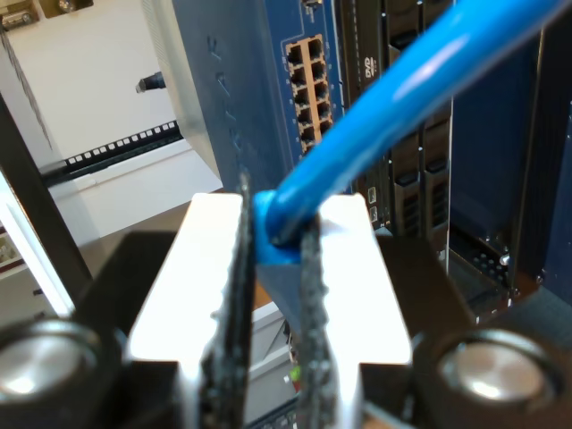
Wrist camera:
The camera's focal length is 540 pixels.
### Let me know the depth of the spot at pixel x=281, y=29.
Close to 33.0 centimetres.

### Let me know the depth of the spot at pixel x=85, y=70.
Close to 371.6 centimetres.

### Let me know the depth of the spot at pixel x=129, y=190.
Close to 387.4 centimetres.

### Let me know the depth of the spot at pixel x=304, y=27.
Close to 33.6 centimetres.

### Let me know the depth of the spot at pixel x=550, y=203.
Close to 54.5 centimetres.

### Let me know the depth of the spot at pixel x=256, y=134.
Close to 43.4 centimetres.

